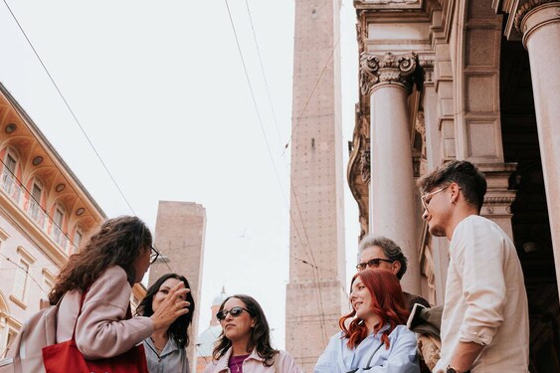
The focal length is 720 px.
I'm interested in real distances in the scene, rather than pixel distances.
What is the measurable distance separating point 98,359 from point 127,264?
476 mm

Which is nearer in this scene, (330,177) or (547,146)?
(547,146)

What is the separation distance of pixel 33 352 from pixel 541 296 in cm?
1752

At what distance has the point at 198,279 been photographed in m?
38.8

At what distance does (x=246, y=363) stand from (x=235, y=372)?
0.08 metres

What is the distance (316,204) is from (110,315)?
6490cm

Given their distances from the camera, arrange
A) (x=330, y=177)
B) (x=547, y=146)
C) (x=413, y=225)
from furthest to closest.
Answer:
1. (x=330, y=177)
2. (x=413, y=225)
3. (x=547, y=146)

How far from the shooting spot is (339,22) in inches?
3133

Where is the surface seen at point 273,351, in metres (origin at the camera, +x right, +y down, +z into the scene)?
(-0.04, 0.95, 4.13)

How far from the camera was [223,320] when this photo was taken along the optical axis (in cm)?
418

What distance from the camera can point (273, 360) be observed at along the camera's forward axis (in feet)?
13.3

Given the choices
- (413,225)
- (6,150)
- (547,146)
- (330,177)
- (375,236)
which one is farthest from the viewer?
(330,177)

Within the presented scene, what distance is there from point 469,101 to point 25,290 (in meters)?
23.5

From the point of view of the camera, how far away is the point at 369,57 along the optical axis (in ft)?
33.7

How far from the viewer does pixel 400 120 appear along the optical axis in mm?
9902

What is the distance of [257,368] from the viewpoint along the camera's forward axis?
13.2 ft

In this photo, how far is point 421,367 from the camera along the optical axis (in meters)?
3.34

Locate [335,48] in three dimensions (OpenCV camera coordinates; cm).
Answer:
(570, -1417, 7442)

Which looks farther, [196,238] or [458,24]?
[196,238]

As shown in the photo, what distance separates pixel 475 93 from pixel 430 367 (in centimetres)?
679

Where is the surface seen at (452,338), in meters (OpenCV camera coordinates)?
(0.62, 0.55, 2.62)

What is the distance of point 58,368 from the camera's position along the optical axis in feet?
9.09

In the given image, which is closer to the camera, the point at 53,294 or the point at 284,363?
the point at 53,294
